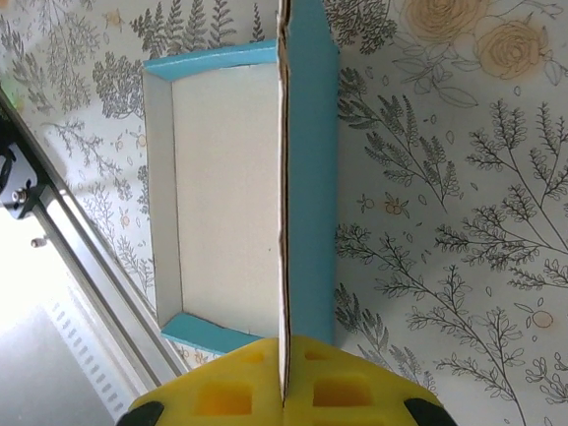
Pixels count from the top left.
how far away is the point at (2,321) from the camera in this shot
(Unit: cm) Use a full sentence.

From the lens, the point at (2,321) is about 44.8 cm away.

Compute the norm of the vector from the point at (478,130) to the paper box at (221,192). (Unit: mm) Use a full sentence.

A straight line from the point at (478,130) to the paper box at (221,192) would be 162 mm long.

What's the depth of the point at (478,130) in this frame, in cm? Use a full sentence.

Measured from the camera, the point at (478,130) is 20.1 cm away.

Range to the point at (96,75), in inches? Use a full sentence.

The depth of the point at (96,75) is 12.4 in.

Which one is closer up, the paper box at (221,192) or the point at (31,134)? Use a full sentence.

Comparing the paper box at (221,192) with the point at (31,134), the nearer to the camera is the paper box at (221,192).

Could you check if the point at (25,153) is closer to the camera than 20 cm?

no

